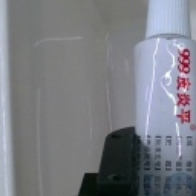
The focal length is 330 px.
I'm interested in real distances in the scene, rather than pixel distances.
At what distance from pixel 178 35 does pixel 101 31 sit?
0.455 ft

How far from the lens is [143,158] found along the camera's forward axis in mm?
94

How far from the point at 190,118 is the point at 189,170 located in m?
0.015

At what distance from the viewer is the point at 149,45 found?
4.08 inches

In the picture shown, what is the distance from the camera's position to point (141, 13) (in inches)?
9.33

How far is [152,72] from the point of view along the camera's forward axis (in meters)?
0.100

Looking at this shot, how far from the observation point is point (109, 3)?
8.83 inches

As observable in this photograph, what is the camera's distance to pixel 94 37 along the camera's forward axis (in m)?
0.217

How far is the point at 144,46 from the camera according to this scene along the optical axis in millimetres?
106

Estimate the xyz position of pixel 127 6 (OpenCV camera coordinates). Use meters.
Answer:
(0.021, -0.061, 0.229)

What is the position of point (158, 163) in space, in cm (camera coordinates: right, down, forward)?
(1.7, 1.8, 9.2)

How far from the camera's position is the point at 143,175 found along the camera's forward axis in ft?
0.303
